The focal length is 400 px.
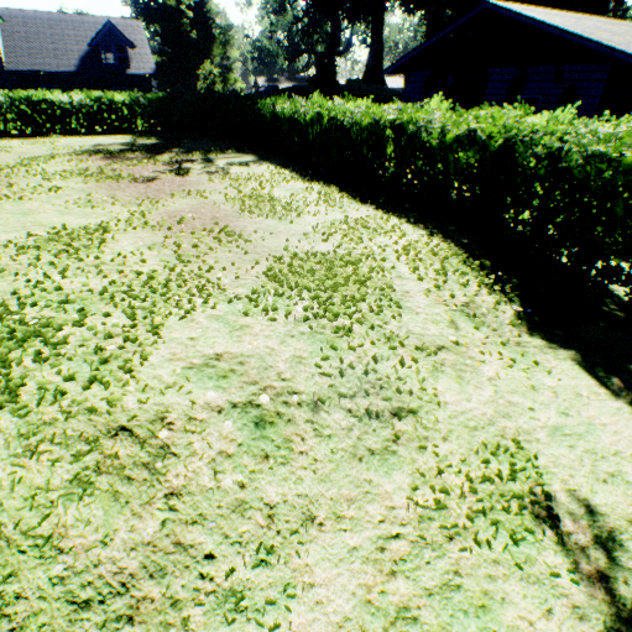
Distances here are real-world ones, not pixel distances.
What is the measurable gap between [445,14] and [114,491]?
6866cm

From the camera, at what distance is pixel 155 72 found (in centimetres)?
3211

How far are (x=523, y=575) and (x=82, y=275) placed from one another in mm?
6817

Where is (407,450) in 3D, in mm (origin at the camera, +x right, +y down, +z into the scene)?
(976, 1431, 4305)

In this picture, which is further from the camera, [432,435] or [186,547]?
[432,435]

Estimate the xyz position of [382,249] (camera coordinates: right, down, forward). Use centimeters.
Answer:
(127, -128, 750)

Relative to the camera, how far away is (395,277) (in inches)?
264

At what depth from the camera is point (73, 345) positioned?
4590 mm

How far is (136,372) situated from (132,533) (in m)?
1.57

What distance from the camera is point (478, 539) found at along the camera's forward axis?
11.8 ft

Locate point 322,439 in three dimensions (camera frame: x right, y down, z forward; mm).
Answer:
(62, 1266, 4139)

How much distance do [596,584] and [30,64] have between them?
133 feet

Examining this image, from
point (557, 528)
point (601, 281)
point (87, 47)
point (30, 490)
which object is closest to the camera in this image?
point (30, 490)

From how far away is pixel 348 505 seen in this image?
3.83 metres

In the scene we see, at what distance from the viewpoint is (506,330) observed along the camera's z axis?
6378 millimetres

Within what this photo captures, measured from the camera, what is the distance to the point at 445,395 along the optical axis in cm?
490

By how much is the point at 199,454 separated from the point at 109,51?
4758cm

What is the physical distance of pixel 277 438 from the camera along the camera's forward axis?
4034mm

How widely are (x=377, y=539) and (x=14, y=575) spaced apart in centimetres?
285

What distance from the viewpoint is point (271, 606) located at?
3.14m

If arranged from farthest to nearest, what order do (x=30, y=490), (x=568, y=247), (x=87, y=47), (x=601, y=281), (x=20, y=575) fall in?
(x=87, y=47) → (x=568, y=247) → (x=601, y=281) → (x=30, y=490) → (x=20, y=575)

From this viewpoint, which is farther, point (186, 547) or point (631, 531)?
point (631, 531)
